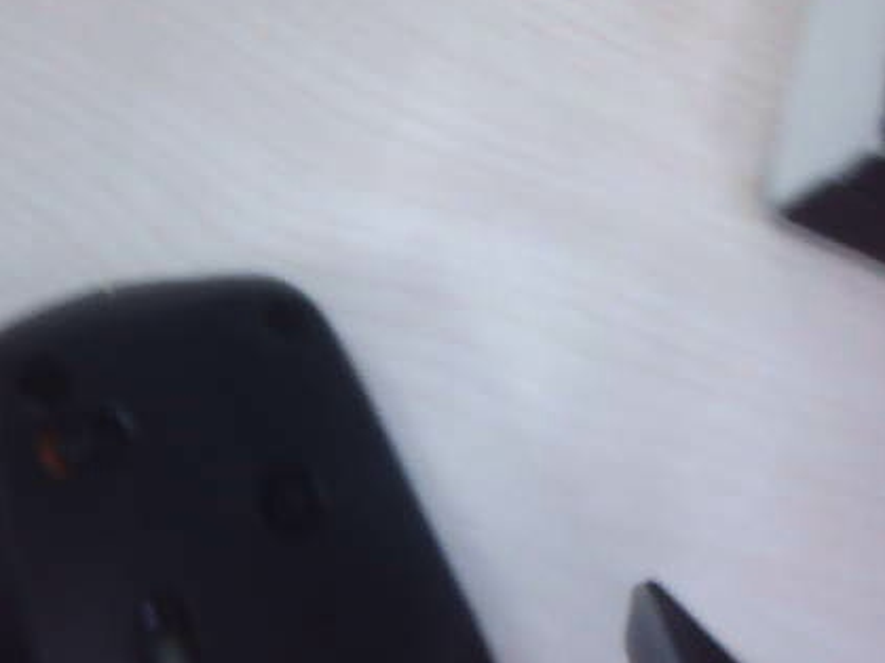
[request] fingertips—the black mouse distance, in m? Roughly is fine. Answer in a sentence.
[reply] Right now, the black mouse is 0.02 m from the gripper tips.
